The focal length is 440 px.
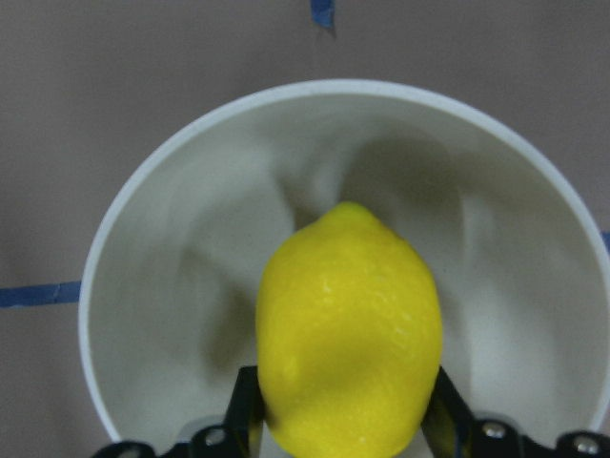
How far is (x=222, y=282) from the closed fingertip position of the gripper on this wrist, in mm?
62

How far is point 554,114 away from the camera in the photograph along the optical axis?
170 mm

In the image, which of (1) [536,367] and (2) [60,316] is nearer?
(1) [536,367]

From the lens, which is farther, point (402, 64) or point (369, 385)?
point (402, 64)

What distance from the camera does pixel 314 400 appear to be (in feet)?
0.44

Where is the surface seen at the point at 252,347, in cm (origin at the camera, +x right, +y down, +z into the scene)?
(-2.3, 5.0, 18.8)

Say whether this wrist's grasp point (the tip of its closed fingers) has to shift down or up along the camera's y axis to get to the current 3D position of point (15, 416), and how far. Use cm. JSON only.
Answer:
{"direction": "down", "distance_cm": 3.8}

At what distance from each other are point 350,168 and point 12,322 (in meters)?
0.18

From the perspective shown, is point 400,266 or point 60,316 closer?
point 400,266

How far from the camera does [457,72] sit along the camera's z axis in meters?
0.17

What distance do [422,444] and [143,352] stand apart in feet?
0.34

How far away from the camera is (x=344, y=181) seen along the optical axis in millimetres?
181

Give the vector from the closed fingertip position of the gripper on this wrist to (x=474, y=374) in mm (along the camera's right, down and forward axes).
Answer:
(53, -2, 11)

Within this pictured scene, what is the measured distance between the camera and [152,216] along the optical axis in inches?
5.35

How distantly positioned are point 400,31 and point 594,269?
0.351ft

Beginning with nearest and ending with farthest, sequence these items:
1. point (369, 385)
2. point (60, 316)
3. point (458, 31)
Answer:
point (369, 385), point (458, 31), point (60, 316)

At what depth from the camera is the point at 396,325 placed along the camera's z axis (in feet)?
0.42

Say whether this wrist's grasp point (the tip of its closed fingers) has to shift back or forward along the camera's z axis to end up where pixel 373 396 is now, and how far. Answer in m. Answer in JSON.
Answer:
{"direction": "back", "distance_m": 0.028}

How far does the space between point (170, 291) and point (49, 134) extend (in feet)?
0.30

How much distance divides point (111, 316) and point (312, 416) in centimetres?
6.8

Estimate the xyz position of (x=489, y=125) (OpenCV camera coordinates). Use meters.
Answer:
(0.043, -0.024, 0.104)

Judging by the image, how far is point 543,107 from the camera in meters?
0.17

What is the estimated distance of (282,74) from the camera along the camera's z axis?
0.17m

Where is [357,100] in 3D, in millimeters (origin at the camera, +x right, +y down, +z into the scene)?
(13, -32, 112)

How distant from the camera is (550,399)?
0.13 m

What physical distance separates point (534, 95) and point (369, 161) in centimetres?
6.7

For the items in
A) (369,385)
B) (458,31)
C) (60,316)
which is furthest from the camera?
(60,316)
